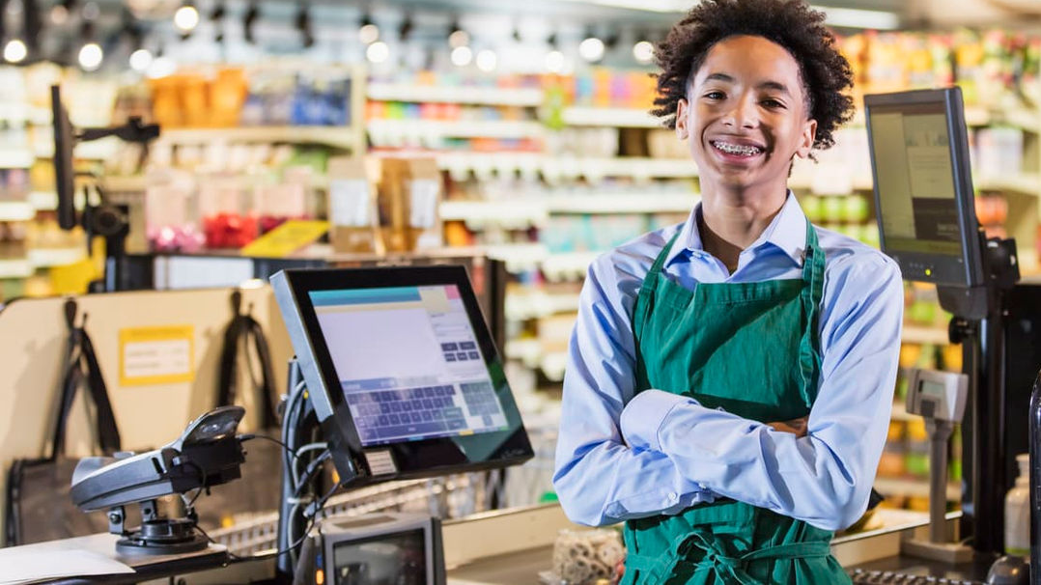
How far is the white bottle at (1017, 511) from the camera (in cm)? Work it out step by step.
Edge pixels: (1018, 454), (1018, 556)
Real span ≈ 20.2 cm
Span in pixels = 556 - 454 = 102 px
Focal length ≈ 1430 px
Distance = focal length * real span / span in pixels = 1430 * 20.2 / 102 = 283.2 cm
